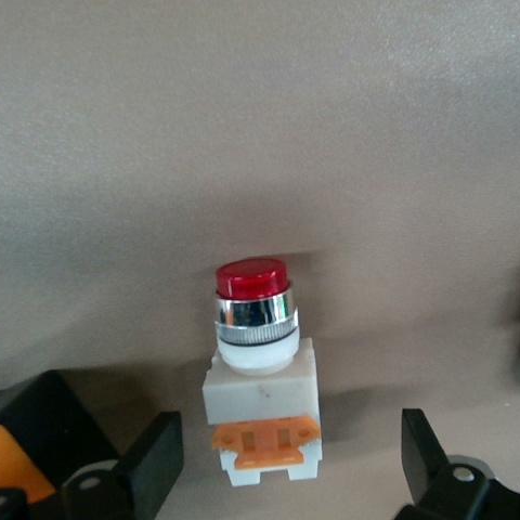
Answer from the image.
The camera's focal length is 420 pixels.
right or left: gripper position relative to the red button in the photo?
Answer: right
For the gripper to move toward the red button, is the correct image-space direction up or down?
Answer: up
